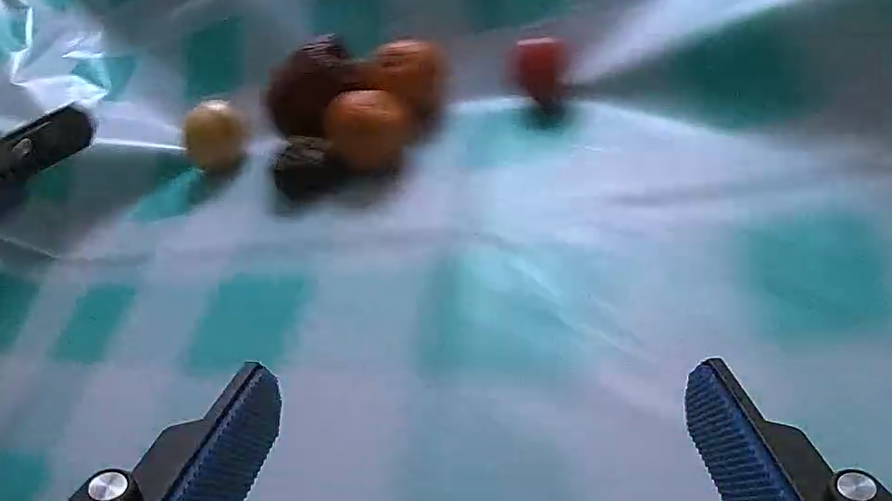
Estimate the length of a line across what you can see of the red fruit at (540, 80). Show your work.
Physical size: about 3.6 cm
Endpoints: (540, 37), (540, 105)
Size in the image = 105 - 37 = 68 px
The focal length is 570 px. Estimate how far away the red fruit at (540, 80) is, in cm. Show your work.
Distance from the camera = focal length * physical size / size in the image = 570 * 3.6 / 68 = 30.2 cm
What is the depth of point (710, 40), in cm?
25.1
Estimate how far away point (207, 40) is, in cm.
37.7
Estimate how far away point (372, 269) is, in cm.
23.6
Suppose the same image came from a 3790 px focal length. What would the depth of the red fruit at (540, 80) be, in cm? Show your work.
Distance from the camera = focal length * physical size / size in the image = 3790 * 3.6 / 68 = 200.6 cm
